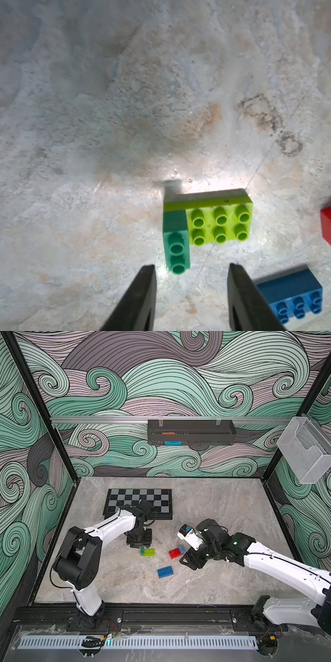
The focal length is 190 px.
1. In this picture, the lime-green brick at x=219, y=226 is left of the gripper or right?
Right.
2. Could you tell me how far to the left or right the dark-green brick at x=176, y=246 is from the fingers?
Left: 0.9 cm.
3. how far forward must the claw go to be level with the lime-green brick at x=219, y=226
Roughly 3.9 cm.
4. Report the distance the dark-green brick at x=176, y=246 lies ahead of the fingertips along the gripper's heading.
Roughly 1.7 cm.
